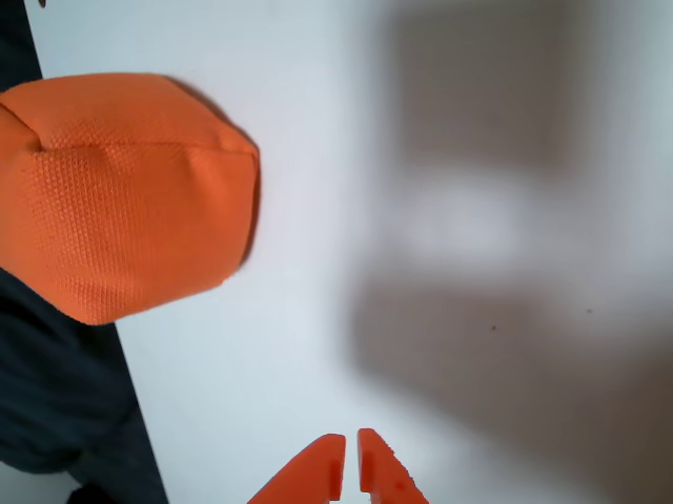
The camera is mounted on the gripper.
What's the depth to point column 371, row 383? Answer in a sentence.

Point column 371, row 383 is at a depth of 12.5cm.

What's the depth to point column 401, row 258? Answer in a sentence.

Point column 401, row 258 is at a depth of 10.1cm.

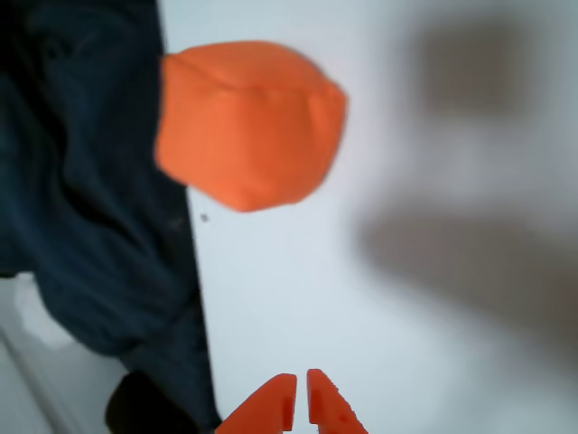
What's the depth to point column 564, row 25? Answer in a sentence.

Point column 564, row 25 is at a depth of 8.7cm.

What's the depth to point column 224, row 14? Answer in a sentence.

Point column 224, row 14 is at a depth of 15.8cm.

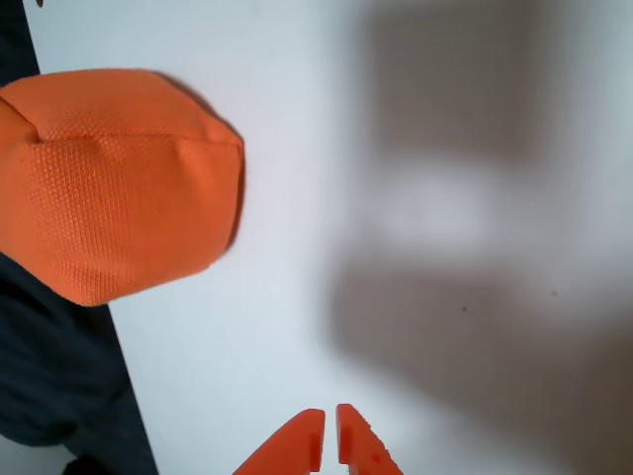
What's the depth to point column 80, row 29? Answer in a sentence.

Point column 80, row 29 is at a depth of 13.2cm.

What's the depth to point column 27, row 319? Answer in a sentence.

Point column 27, row 319 is at a depth of 29.5cm.

